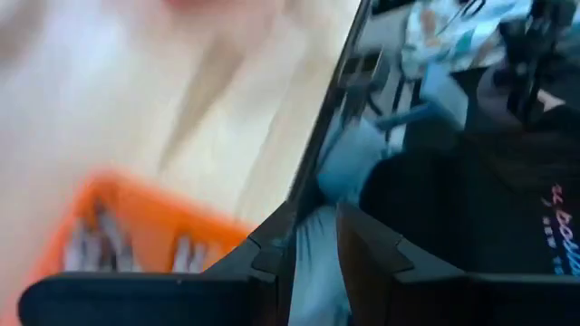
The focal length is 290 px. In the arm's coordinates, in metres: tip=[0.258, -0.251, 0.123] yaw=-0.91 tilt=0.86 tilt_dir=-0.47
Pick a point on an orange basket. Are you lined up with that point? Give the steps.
Orange basket: pixel (158, 217)
Spot straight below the gripper: (166, 190)
Offset right in the image ≈ -0.007 m
Offset up in the image ≈ -0.017 m
Image right, in the arm's axes = (cos(yaw), sin(yaw)) = (cos(-0.91), sin(-0.91)) = (0.614, -0.790)
Image up, in the arm's axes = (-sin(yaw), cos(yaw)) = (0.790, 0.614)
Move = offset right * image right + offset up * image up = -0.007 * (0.614, -0.790) + (-0.017) * (0.790, 0.614) = (-0.018, -0.005) m
New position = tip + move = (0.258, -0.251) + (-0.018, -0.005) = (0.240, -0.256) m
Length of the move = sqrt((-0.018)^2 + (-0.005)^2) = 0.019 m
Lined up (within 0.02 m)? 0.019 < 0.02, so yes
